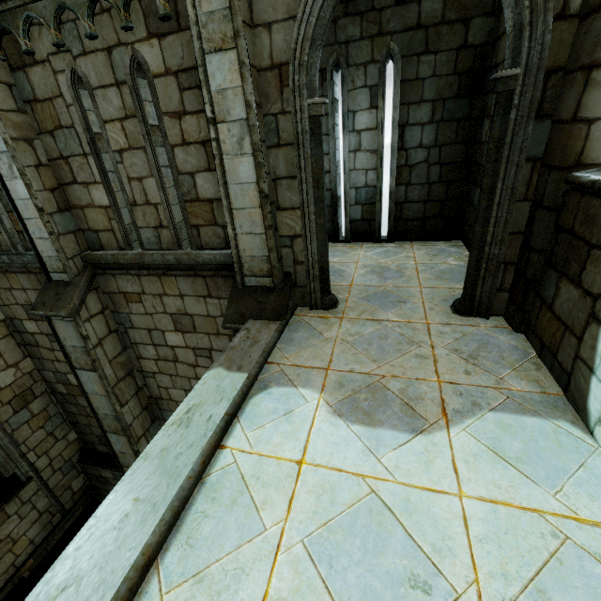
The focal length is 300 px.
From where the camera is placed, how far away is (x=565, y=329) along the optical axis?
260 cm

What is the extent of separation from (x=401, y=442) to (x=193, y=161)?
13.5 ft

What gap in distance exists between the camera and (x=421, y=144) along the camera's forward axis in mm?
5875

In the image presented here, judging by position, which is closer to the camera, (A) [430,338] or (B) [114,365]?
(A) [430,338]

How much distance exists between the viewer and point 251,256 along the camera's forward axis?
404 cm

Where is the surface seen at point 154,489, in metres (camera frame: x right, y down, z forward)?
(-1.00, 1.29, 2.05)

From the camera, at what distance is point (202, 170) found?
4094 mm

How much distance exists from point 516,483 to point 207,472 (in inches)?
83.7

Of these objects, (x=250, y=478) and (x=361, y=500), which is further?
(x=250, y=478)

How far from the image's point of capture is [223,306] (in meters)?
5.02

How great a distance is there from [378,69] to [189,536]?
7079 mm

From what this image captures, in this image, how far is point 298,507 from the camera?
1.95 m

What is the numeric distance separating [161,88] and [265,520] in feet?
15.4

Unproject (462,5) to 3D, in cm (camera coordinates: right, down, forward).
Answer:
(262, -478, 487)

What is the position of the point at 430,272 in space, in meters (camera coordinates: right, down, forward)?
(2.21, -0.47, 5.11)

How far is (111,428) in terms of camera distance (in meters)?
6.36

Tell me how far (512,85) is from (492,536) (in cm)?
357

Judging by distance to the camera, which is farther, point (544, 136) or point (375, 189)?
point (375, 189)

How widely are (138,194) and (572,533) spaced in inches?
223

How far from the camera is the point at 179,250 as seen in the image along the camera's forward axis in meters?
4.79

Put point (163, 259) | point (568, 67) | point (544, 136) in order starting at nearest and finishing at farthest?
point (568, 67)
point (544, 136)
point (163, 259)

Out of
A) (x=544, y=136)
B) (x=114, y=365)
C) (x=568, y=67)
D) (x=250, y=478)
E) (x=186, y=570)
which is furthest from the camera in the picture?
(x=114, y=365)

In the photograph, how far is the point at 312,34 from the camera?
2.91m
